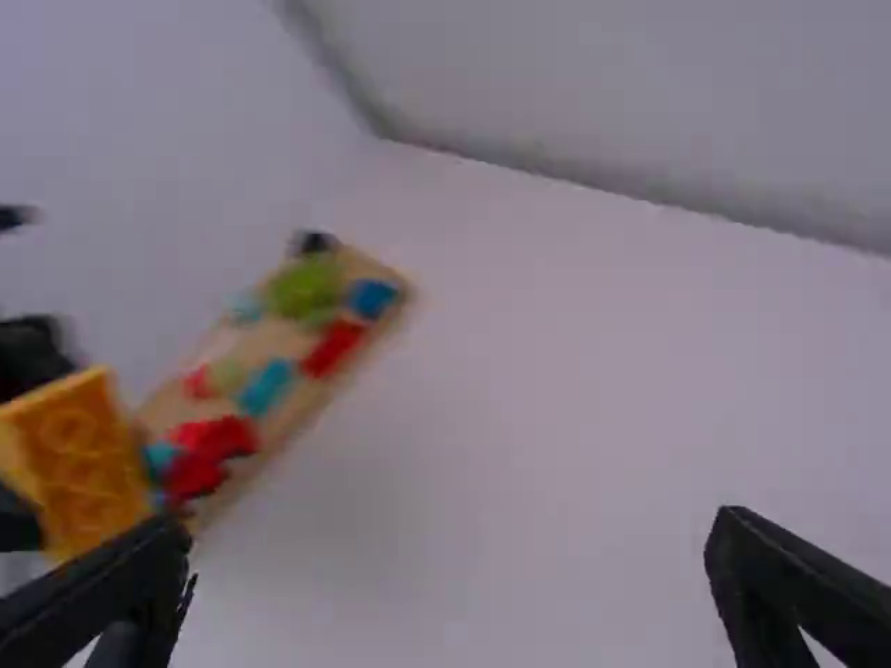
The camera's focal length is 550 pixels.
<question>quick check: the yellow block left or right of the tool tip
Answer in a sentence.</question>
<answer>To reach the yellow block, the hand has to go left.</answer>
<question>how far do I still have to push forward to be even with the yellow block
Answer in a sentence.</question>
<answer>The axial distance from the jaws to the yellow block is 6.8 centimeters.</answer>
